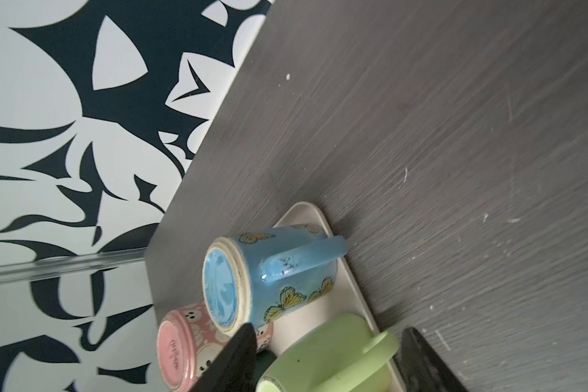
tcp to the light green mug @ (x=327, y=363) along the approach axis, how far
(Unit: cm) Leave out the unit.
7.0

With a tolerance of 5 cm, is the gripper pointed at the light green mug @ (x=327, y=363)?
No

